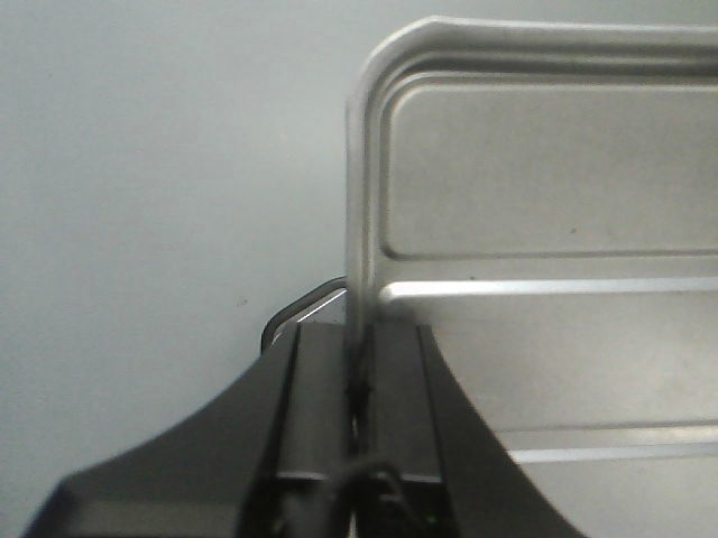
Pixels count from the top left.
> From the camera, how far is the spot at pixel (160, 352) in centimetres? Roughly is fine. Say it as you would aloud.
ninety-five centimetres
> Given the spot at pixel (701, 324) and the spot at pixel (109, 420), return the one closer to the camera.
the spot at pixel (701, 324)
> So how far away from us is the spot at pixel (303, 158) in this picture in centimetres? Roughly is fine. Say it as you would aloud.
ninety-six centimetres
